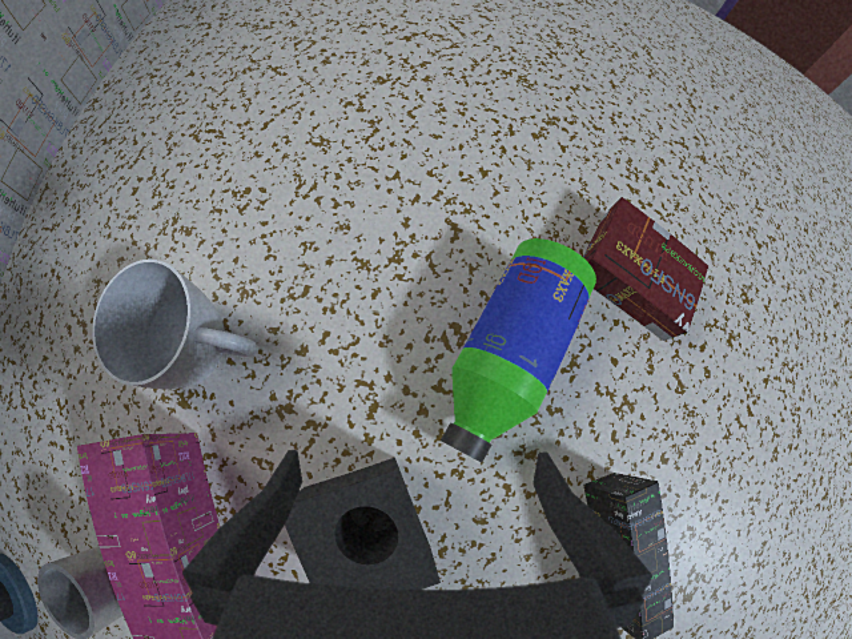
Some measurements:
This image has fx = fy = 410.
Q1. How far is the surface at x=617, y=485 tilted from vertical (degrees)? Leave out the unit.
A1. 0

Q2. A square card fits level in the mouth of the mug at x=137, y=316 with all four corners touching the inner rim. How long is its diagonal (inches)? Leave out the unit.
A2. 3.1

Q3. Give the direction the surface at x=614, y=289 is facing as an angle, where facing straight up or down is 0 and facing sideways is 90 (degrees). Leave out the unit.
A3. 90

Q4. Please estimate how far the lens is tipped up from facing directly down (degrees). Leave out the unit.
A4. 14

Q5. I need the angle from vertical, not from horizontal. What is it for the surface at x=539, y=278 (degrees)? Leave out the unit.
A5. 69

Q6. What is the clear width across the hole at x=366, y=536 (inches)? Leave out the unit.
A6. 1.3

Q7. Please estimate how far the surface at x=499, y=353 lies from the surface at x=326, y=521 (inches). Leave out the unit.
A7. 5.3

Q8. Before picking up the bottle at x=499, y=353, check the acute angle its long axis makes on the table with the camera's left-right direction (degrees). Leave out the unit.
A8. 60

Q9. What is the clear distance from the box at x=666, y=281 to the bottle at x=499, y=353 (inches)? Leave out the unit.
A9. 0.7

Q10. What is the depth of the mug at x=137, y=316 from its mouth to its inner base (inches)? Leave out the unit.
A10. 2.4

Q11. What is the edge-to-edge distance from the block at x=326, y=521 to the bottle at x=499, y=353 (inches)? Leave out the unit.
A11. 1.2

